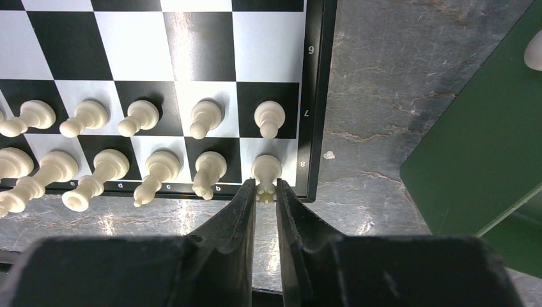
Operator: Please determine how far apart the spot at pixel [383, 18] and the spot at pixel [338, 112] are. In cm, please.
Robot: That's roughly 5.2 cm.
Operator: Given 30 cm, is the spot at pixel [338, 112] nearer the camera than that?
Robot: Yep.
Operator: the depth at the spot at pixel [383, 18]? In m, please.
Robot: It's roughly 0.135 m from the lens.
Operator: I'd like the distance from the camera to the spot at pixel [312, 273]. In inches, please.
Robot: The camera is 1.9 in from the spot at pixel [312, 273].
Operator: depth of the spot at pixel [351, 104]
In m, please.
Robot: Maybe 0.159 m.
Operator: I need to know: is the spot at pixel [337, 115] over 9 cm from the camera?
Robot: Yep.
